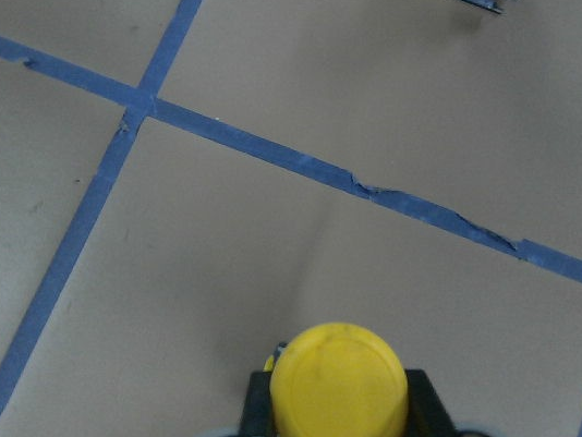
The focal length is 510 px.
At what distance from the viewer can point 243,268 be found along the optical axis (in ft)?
0.737

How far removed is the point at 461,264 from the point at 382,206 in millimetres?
44

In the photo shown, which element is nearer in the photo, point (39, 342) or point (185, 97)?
point (39, 342)

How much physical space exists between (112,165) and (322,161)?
0.314 feet

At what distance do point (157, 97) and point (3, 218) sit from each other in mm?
88

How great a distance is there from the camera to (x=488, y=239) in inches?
8.94

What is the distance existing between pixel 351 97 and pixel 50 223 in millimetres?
149

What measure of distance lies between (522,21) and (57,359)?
0.266 metres

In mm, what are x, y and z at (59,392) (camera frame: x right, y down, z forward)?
(-98, 74, 215)

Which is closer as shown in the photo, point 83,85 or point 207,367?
point 207,367

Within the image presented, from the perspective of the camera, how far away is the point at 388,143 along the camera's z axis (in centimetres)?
23.6

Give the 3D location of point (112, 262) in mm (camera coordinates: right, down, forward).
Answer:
(-79, 19, 225)

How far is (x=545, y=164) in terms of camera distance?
0.767 feet

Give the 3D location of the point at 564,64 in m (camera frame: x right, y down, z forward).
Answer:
(0.132, -0.074, 0.243)

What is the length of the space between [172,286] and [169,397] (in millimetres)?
47

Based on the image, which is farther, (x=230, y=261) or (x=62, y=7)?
(x=62, y=7)

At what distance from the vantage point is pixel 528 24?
0.808ft

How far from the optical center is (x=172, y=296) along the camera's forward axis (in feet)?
0.729

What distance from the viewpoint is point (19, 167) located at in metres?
0.233

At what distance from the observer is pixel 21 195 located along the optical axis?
0.756ft

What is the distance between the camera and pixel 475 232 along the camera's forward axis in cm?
22.8
